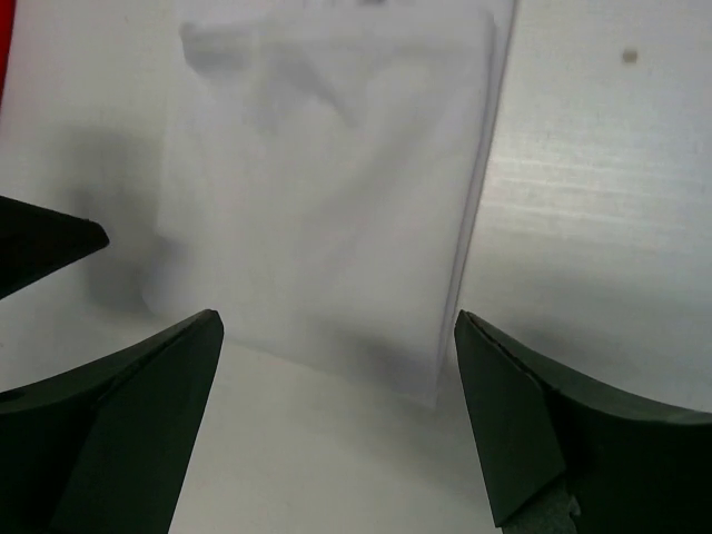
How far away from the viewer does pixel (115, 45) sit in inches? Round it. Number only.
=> 13
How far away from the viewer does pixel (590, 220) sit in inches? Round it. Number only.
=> 8
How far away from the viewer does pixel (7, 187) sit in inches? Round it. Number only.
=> 15
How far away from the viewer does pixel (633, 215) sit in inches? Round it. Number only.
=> 8
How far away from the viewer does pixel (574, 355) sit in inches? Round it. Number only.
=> 8
